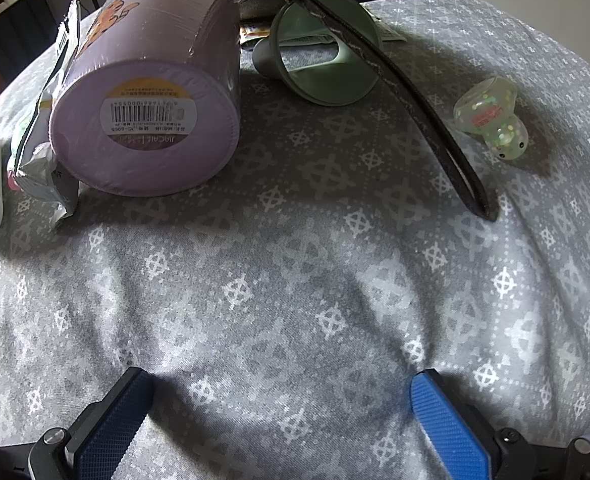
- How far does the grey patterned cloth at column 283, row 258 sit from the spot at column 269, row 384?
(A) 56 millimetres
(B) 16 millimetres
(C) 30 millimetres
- (A)
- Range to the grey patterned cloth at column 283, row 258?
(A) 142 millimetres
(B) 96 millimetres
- (A)
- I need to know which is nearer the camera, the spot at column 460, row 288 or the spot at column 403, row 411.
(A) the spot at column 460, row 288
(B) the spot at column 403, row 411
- (B)
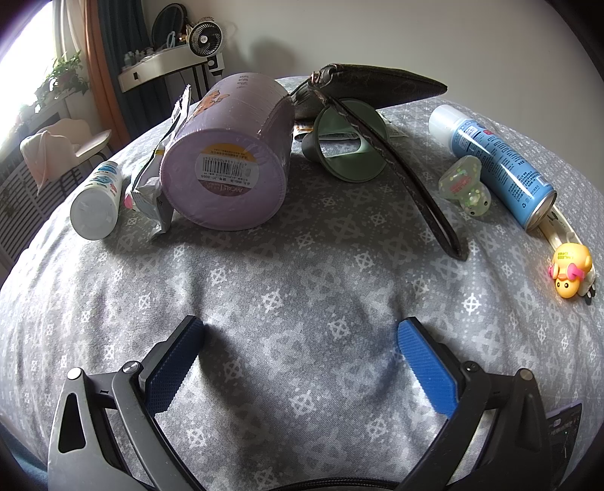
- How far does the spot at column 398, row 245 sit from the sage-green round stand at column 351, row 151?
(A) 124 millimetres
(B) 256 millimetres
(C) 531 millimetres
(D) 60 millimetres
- (A)
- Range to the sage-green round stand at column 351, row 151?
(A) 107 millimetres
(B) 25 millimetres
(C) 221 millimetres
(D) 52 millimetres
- (C)
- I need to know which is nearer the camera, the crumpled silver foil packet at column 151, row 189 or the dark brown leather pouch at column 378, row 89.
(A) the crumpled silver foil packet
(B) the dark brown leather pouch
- (A)
